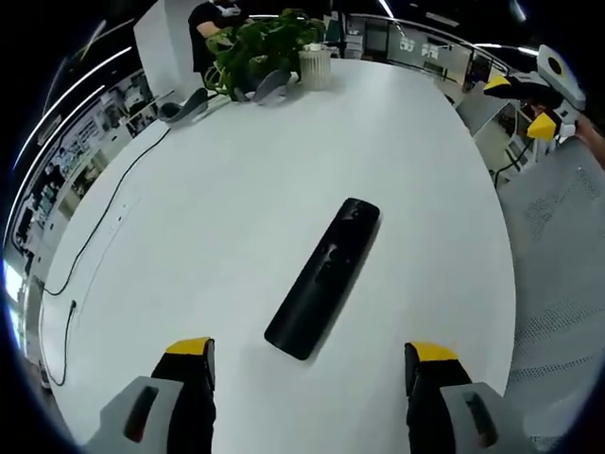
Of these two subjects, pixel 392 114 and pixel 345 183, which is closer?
pixel 345 183

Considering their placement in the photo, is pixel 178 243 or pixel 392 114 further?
pixel 392 114

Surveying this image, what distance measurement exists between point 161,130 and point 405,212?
71.6 centimetres

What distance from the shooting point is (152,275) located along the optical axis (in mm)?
173

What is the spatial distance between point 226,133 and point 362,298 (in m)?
0.368

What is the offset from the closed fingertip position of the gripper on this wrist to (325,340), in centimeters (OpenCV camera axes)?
(1.2, 2.2, 1.5)

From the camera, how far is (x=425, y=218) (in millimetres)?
190

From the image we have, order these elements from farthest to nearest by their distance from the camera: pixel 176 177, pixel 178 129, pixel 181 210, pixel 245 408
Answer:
pixel 178 129
pixel 176 177
pixel 181 210
pixel 245 408

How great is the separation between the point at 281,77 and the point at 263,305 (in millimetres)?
464

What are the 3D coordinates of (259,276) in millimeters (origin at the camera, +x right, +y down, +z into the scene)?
(-47, 28, 169)

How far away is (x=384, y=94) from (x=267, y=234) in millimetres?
519

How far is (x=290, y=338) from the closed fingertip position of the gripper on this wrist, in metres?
0.022

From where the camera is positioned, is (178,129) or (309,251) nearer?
(309,251)

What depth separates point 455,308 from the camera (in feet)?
0.459

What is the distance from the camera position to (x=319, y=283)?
0.491ft

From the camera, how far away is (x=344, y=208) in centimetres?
18.5

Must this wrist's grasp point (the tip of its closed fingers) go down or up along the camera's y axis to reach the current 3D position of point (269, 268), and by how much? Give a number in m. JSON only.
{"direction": "up", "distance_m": 0.030}

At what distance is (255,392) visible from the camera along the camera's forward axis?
4.66 inches

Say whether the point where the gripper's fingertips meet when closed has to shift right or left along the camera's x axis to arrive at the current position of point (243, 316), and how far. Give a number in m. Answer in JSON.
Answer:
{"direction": "left", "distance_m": 0.055}

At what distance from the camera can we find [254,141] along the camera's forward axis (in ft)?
0.938

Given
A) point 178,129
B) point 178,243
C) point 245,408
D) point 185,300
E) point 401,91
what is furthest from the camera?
point 401,91

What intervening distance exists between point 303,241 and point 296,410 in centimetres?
14.6

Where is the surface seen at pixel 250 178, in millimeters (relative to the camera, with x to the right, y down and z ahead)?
(-80, -84, 236)

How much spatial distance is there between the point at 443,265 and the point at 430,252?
19 mm

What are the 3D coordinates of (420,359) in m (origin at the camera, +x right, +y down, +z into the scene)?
(0.052, 0.056, 0.075)

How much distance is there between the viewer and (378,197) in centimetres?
20.7

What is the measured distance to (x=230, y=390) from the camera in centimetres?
11.8
